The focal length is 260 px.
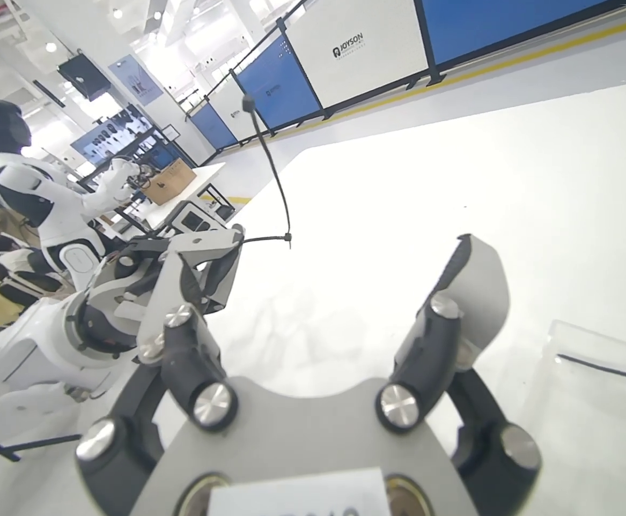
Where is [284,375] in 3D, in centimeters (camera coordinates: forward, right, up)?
(27.4, -3.0, -12.6)

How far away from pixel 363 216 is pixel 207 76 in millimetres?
5306

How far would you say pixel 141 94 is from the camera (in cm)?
381.7

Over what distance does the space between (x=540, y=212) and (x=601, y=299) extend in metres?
0.099

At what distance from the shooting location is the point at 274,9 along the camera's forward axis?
3.896 meters

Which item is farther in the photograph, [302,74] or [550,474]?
[302,74]

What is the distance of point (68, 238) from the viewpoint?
131.1cm

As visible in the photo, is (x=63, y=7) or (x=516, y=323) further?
(x=63, y=7)

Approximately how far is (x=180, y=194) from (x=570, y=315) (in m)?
1.809

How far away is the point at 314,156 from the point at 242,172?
2581 mm

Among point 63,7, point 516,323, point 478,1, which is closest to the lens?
point 516,323

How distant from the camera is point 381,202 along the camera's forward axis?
0.373 metres

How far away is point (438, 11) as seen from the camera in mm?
1552

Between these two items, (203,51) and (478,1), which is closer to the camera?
(478,1)

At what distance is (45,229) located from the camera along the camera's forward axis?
1238 mm

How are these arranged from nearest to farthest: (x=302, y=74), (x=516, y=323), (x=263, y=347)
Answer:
(x=516, y=323)
(x=263, y=347)
(x=302, y=74)

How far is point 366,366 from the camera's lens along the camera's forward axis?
233mm

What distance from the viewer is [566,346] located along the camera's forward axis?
0.168m

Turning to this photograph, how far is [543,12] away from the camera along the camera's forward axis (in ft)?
4.330

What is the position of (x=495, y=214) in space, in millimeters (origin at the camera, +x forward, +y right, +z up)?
(259, 200, 49)

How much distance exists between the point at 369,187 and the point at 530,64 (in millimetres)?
1865

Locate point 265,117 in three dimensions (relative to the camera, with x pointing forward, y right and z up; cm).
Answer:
(327.7, -64.2, 201.2)

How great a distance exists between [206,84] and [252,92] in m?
1.822
